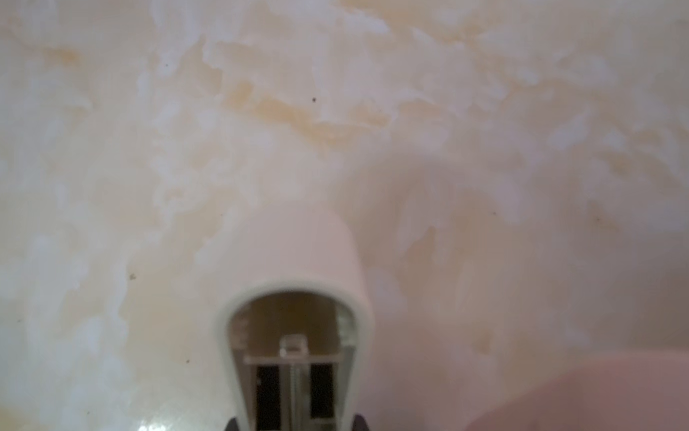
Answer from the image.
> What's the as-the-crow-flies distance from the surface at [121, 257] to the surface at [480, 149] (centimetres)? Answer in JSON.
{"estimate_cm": 13.2}
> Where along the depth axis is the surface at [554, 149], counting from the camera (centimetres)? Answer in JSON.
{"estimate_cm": 12.5}
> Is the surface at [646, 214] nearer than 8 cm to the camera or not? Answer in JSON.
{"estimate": false}
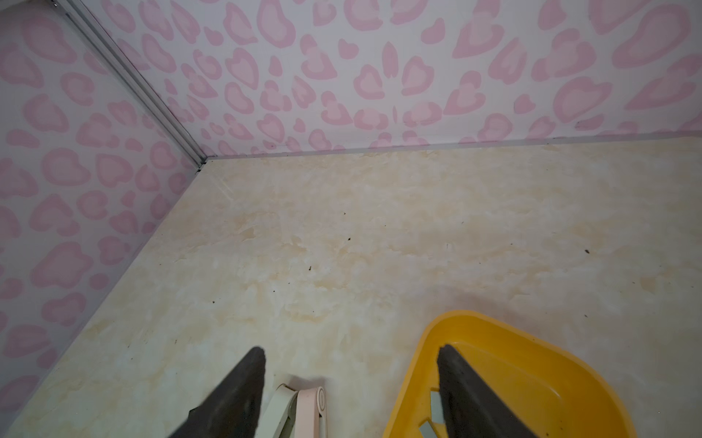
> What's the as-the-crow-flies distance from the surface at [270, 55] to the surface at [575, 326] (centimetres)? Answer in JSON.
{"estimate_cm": 61.5}
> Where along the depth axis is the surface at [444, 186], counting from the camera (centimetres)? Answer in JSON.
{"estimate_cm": 44.2}
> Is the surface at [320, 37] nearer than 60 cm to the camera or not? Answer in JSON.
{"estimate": true}
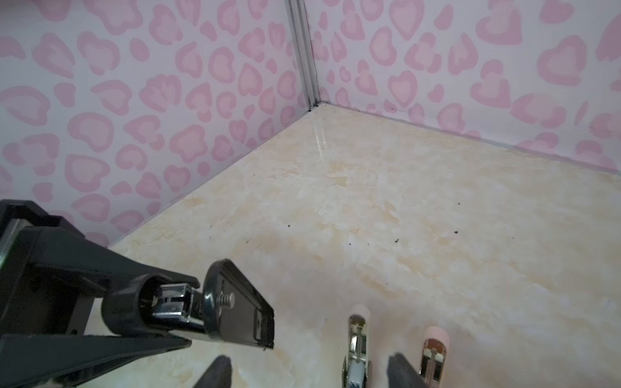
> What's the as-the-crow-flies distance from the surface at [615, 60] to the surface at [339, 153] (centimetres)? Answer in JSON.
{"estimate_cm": 41.2}
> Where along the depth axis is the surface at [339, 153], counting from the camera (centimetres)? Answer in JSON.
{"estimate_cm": 59.6}
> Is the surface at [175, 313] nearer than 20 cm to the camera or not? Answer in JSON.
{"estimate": true}
